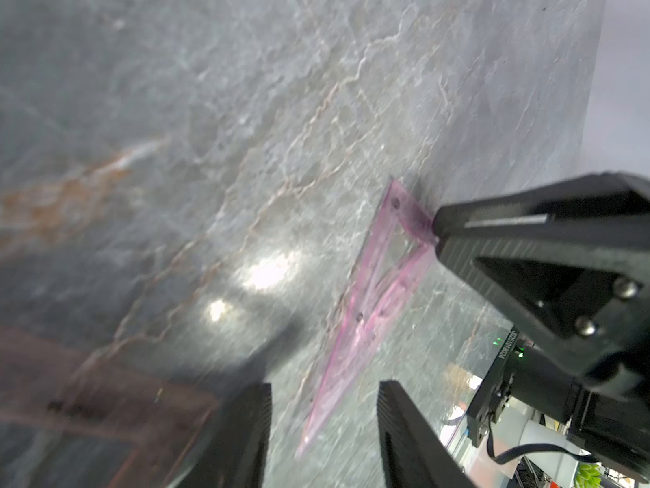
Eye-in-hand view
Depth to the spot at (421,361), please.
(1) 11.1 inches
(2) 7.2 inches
2
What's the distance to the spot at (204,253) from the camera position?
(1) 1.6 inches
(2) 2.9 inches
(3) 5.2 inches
2
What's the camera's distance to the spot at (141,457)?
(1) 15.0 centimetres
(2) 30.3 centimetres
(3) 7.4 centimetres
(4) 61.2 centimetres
3
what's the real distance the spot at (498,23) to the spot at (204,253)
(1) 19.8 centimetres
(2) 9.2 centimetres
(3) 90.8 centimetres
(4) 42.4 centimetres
1
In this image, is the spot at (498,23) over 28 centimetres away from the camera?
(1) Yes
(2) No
2
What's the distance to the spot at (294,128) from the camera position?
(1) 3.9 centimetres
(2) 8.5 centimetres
2
